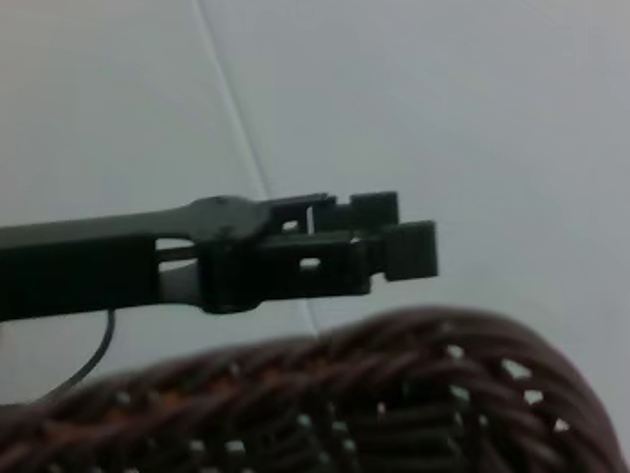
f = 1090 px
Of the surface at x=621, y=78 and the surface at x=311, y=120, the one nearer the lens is the surface at x=621, y=78.
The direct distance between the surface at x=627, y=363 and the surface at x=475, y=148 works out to 127mm.
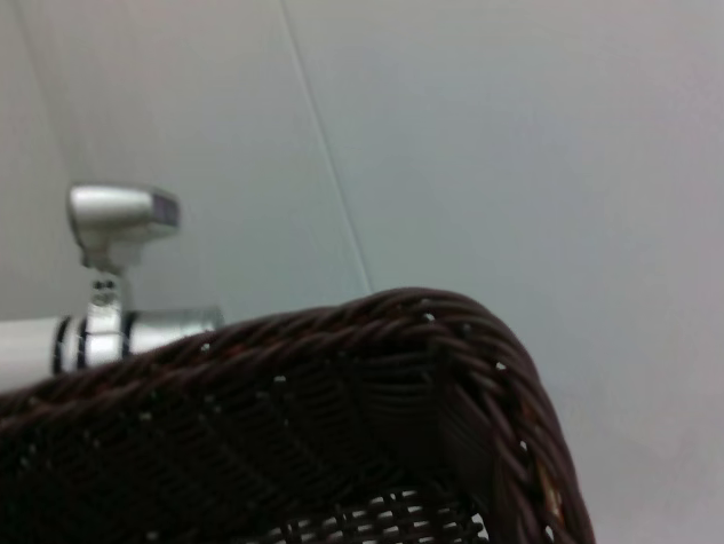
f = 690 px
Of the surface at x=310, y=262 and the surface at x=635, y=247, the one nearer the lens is the surface at x=635, y=247.
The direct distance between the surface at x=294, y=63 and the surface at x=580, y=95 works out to 303mm.
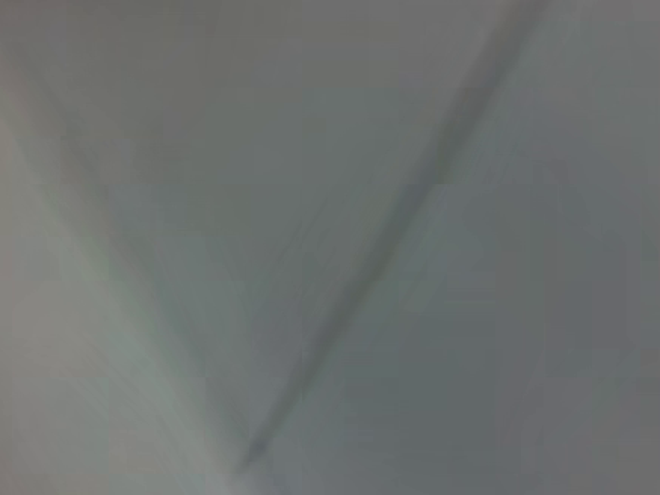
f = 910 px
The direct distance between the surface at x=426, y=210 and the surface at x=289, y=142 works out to 99mm.
